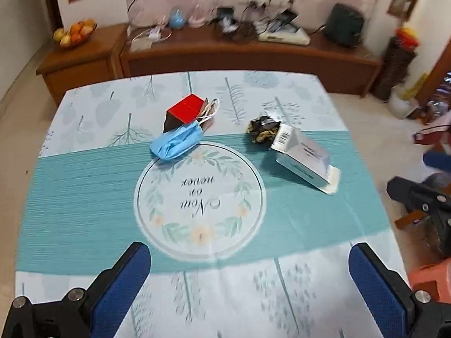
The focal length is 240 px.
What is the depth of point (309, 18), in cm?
145.9
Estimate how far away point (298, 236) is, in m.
0.343
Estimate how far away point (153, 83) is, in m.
0.490
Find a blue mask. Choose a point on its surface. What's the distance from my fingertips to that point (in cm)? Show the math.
Where the fingertips would meet: at (246, 239), depth: about 13.1 cm
Blue mask: at (174, 144), depth: about 36.2 cm
Ahead = object depth - fingertip depth = 36.2 - 13.1 = 23.1 cm
Right of the fingertips: about -11.6 cm
Down from the fingertips: about -8.8 cm
Straight-line distance = sqrt(ahead^2 + right^2 + down^2) = sqrt(23.1^2 + (-11.6)^2 + (-8.8)^2) = 27.3 cm
